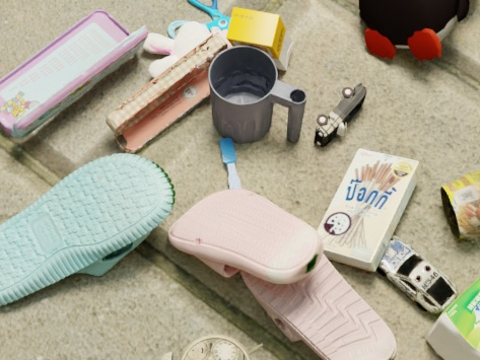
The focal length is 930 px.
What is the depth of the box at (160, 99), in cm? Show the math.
Edge pixels: (113, 133), (230, 43)
Actual size ≈ 18.5 cm
Size in pixels = √((230 − 113)² + (133 − 43)²) = 148 px
Distance = focal length × actual size / size in pixels = 930 × 18.5 / 148 = 116.2 cm
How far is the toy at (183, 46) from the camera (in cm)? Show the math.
Edge pixels: (148, 68), (226, 32)
Actual size ≈ 11.4 cm
Size in pixels = √((226 − 148)² + (68 − 32)²) = 86 px
Distance = focal length × actual size / size in pixels = 930 × 11.4 / 86 = 123.3 cm
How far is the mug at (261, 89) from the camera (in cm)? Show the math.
Edge pixels: (210, 95), (306, 95)
Actual size ≈ 11.9 cm
Size in pixels = 306 − 210 = 96 px
Distance = focal length × actual size / size in pixels = 930 × 11.9 / 96 = 115.3 cm
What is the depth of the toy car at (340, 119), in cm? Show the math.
Edge pixels: (365, 86), (314, 142)
Actual size ≈ 9.6 cm
Size in pixels = √((365 − 314)² + (142 − 86)²) = 76 px
Distance = focal length × actual size / size in pixels = 930 × 9.6 / 76 = 117.5 cm
